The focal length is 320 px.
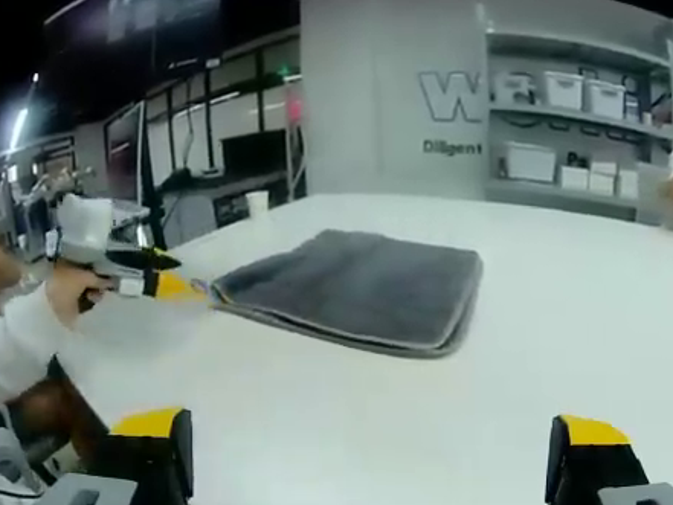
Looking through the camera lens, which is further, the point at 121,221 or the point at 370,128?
the point at 370,128

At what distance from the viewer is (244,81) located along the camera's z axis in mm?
3621

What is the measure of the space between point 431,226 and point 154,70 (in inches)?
31.11

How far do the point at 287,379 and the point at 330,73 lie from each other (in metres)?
2.985

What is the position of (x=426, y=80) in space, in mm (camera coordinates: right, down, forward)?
(762, -1538, 2487)

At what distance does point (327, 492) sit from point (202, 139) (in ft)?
15.918

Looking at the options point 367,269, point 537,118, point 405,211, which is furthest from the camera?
point 537,118

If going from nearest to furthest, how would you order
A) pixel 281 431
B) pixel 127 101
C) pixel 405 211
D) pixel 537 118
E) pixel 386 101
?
pixel 281 431 < pixel 405 211 < pixel 537 118 < pixel 386 101 < pixel 127 101

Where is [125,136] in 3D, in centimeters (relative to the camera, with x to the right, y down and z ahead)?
(-51.6, -28.8, 62.9)

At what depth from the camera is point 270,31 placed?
2.934 metres

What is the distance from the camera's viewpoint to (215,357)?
35.0 centimetres

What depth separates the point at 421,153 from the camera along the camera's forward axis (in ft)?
8.947

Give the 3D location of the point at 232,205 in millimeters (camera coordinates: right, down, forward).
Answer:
(-856, -394, 2556)

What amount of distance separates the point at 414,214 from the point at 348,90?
87.62 inches

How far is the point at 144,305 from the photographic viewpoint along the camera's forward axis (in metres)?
0.486

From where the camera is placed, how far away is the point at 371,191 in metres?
2.979

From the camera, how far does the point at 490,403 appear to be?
0.249m

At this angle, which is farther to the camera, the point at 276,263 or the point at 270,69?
the point at 270,69

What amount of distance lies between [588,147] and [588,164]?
148mm

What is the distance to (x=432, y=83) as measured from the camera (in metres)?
2.477

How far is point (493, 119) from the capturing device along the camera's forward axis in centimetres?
234.1

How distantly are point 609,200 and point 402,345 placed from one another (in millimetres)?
2378

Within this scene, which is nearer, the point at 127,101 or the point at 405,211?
the point at 405,211
